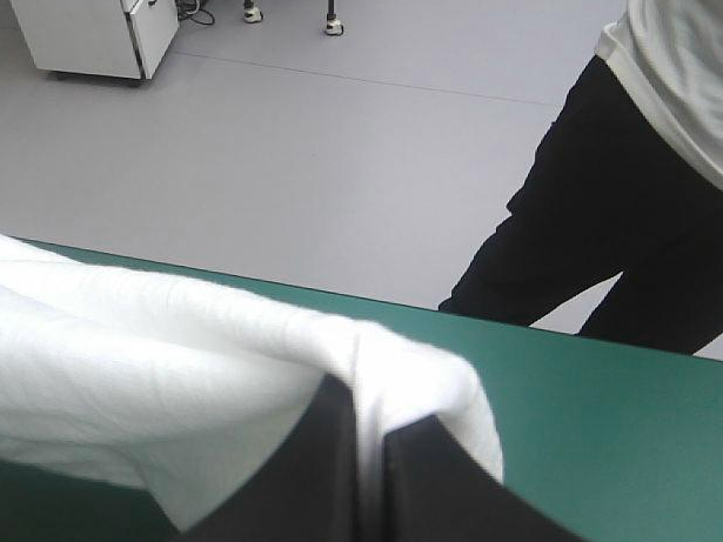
### How far off is pixel (383, 17) from whoever took this picture? Use feet.
Around 8.2 feet

### How far off is pixel (608, 102) from whoever took this picture? Use feet.
Around 2.2 feet

### How far off is pixel (68, 102) from whoever took this picture? Use feet.
Around 6.6 feet

### How far off is pixel (583, 111) from whoever took this picture? Use feet.
Around 2.4 feet

